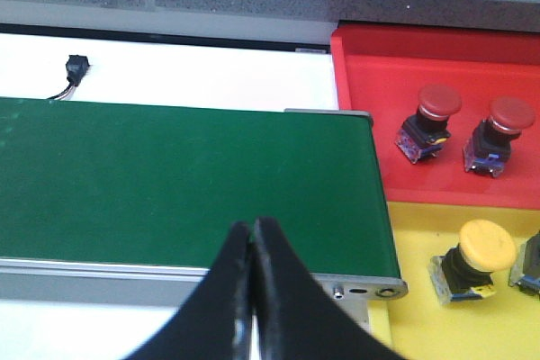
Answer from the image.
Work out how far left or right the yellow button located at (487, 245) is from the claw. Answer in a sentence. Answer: I need to move sideways to line up with the yellow button located at (487, 245), and the move is 15.9cm to the right.
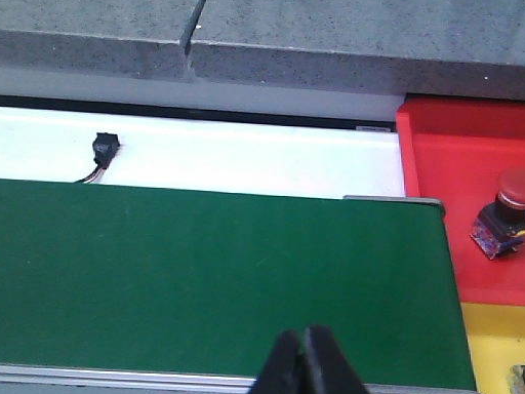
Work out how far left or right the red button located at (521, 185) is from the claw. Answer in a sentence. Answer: I need to move sideways to line up with the red button located at (521, 185), and the move is 16.8cm to the right.
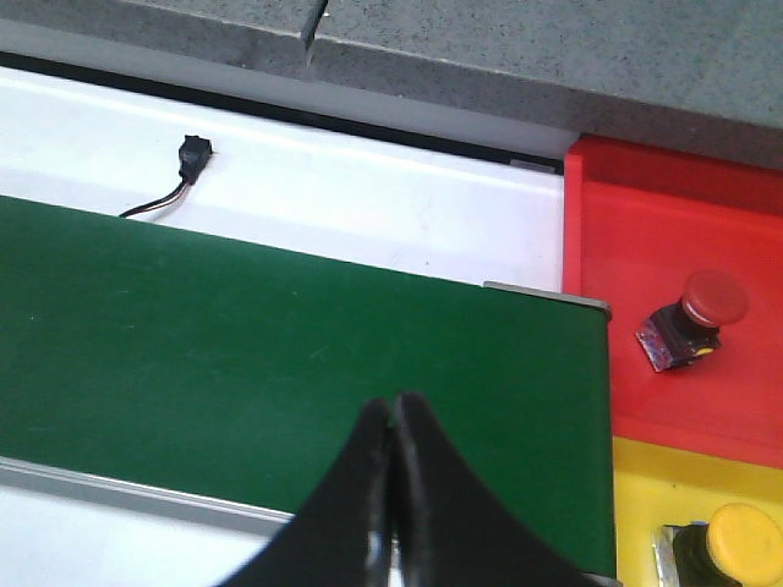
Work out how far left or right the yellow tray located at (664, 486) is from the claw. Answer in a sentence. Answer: I need to move sideways to line up with the yellow tray located at (664, 486), and the move is 16.8cm to the right.
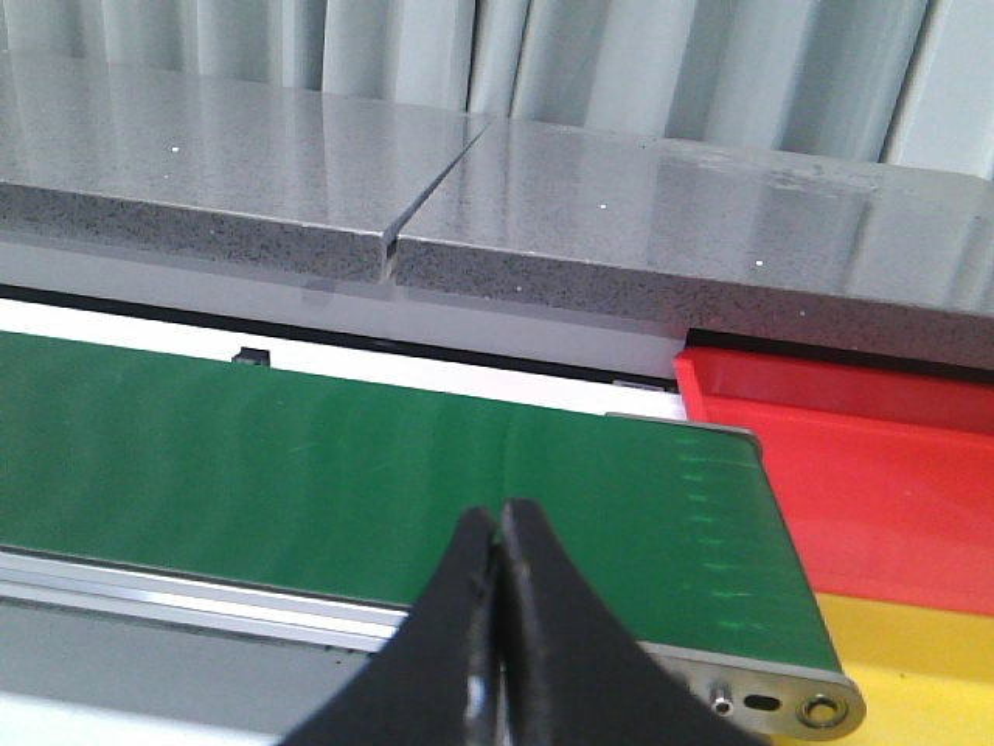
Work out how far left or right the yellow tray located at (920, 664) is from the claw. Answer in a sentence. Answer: I need to move sideways to line up with the yellow tray located at (920, 664), and the move is 18.7cm to the right.
